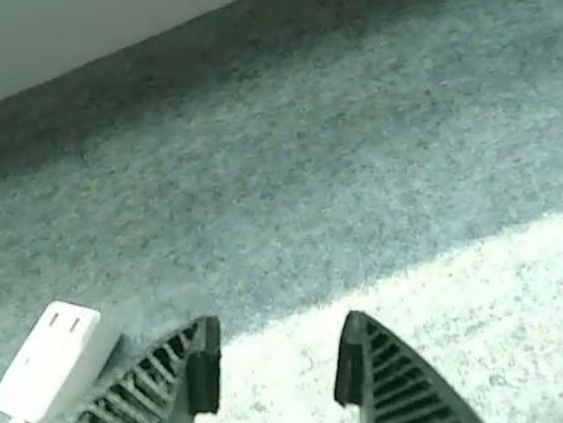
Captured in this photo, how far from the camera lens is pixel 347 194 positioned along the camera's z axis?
0.906 feet

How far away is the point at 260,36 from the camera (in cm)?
38.9

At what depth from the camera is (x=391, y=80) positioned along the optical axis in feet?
1.05

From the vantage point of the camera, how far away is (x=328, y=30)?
37.0cm

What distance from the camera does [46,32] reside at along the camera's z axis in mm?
422

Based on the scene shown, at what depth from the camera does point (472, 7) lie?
0.34 m

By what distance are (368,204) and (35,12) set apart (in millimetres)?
284

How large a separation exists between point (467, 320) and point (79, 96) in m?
0.30

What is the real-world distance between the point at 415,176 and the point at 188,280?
11.2 centimetres

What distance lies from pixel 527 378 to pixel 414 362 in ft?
0.36

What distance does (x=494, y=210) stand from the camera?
0.809ft

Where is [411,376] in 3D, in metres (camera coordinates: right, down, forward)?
(0.023, 0.030, 0.108)

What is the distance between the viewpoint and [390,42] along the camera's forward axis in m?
0.34

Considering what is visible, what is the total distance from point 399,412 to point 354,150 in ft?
0.67

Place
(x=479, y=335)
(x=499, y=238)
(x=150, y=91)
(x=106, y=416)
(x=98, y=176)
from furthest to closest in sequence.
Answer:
(x=150, y=91)
(x=98, y=176)
(x=499, y=238)
(x=479, y=335)
(x=106, y=416)

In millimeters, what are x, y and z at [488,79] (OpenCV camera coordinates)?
(101, -65, 298)

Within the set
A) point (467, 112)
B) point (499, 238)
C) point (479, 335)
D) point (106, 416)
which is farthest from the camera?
point (467, 112)

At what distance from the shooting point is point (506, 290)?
0.22 m

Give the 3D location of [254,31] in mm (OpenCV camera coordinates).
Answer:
(-18, -118, 396)

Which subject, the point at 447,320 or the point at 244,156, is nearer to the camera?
the point at 447,320

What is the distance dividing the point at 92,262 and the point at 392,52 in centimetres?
19.6

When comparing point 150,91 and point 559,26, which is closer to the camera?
point 559,26

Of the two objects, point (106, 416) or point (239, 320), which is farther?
point (239, 320)
